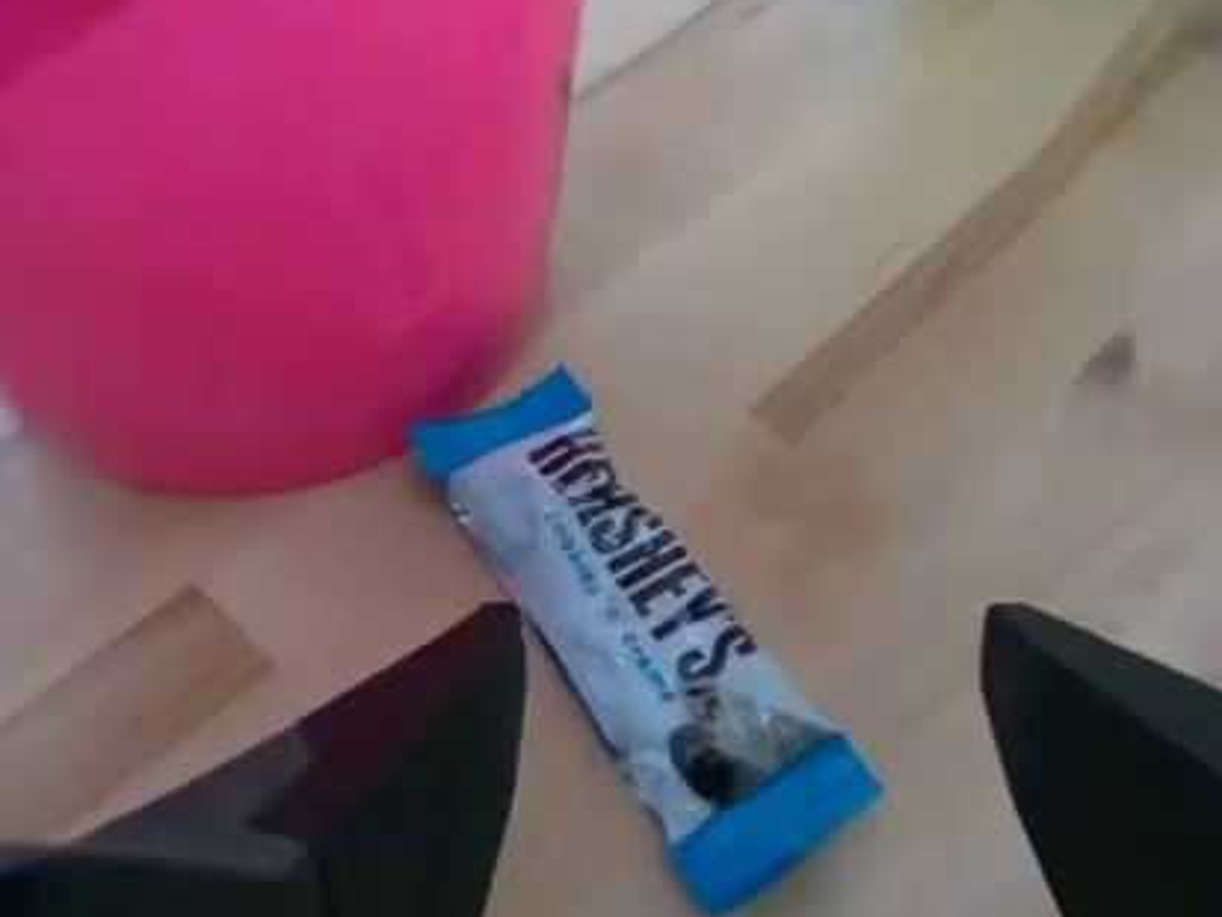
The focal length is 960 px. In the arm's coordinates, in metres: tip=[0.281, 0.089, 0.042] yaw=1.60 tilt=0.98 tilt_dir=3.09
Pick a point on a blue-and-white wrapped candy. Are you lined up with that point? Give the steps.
Blue-and-white wrapped candy: pixel (649, 631)
Spot straight below the gripper: (710, 764)
Error right in the image ~ -0.009 m
Error up in the image ~ 0.020 m
Image right, in the arm's axes = (cos(yaw), sin(yaw)) = (cos(1.60), sin(1.60)) = (-0.029, 1.000)
Image up, in the arm's axes = (-sin(yaw), cos(yaw)) = (-1.000, -0.029)
Move = error right * image right + error up * image up = -0.009 * (-0.029, 1.000) + 0.020 * (-1.000, -0.029) = (-0.020, -0.010) m
Target = tip + move = (0.281, 0.089) + (-0.020, -0.010) = (0.261, 0.079) m
Length of the move = sqrt((-0.020)**2 + (-0.010)**2) = 0.022 m
Lined up (within 0.02 m)? 0.022 >= 0.02, so no
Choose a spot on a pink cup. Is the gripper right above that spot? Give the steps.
Pink cup: pixel (190, 202)
Spot straight below the gripper: (710, 764)
Error right in the image ~ -0.069 m
Error up in the image ~ 0.042 m
Image right, in the arm's axes = (cos(yaw), sin(yaw)) = (cos(1.60), sin(1.60)) = (-0.029, 1.000)
Image up, in the arm's axes = (-sin(yaw), cos(yaw)) = (-1.000, -0.029)
Move = error right * image right + error up * image up = -0.069 * (-0.029, 1.000) + 0.042 * (-1.000, -0.029) = (-0.040, -0.070) m
Target = tip + move = (0.281, 0.089) + (-0.040, -0.070) = (0.241, 0.019) m
Length of the move = sqrt((-0.040)**2 + (-0.070)**2) = 0.081 m
Lined up (within 0.02 m)? 0.081 >= 0.02, so no
